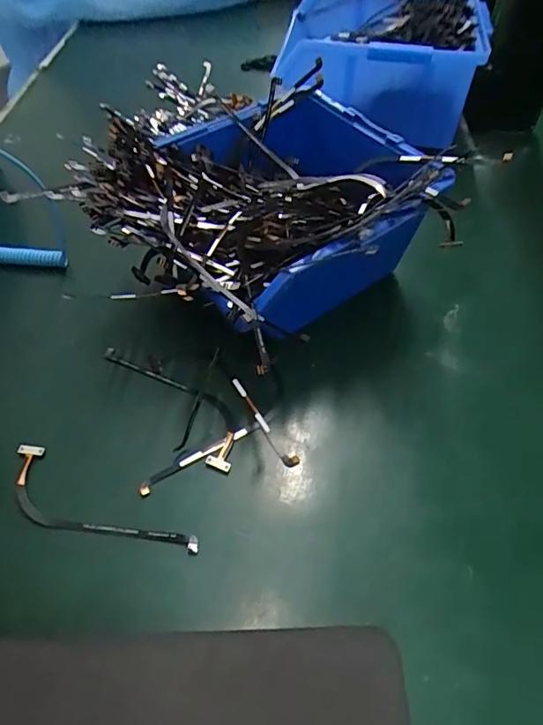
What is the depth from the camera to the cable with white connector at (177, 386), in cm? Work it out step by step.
Edge pixels: (108, 348), (230, 469)
Actual size across the line of sight ≈ 7.9 cm
Size in pixels = √((230 − 108)² + (469 − 348)²) = 172 px
Focal length ≈ 500 px
Depth = focal length × actual size ÷ size in pixels = 500 × 7.9 ÷ 172 = 23.0 cm
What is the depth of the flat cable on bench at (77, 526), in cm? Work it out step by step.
Edge pixels: (17, 448), (198, 553)
Actual size across the line of sight ≈ 8.3 cm
Size in pixels = √((198 − 17)² + (553 − 448)²) = 209 px
Depth = focal length × actual size ÷ size in pixels = 500 × 8.3 ÷ 209 = 19.9 cm
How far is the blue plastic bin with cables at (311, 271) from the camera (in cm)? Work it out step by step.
Edge pixels: (251, 298), (453, 178)
Actual size across the line of sight ≈ 11.5 cm
Size in pixels = √((453 − 251)² + (298 − 178)²) = 235 px
Depth = focal length × actual size ÷ size in pixels = 500 × 11.5 ÷ 235 = 24.5 cm
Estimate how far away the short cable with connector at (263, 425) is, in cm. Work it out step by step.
Edge pixels: (230, 381), (297, 466)
Actual size across the line of sight ≈ 4.8 cm
Size in pixels = √((297 − 230)² + (466 − 381)²) = 108 px
Depth = focal length × actual size ÷ size in pixels = 500 × 4.8 ÷ 108 = 22.2 cm
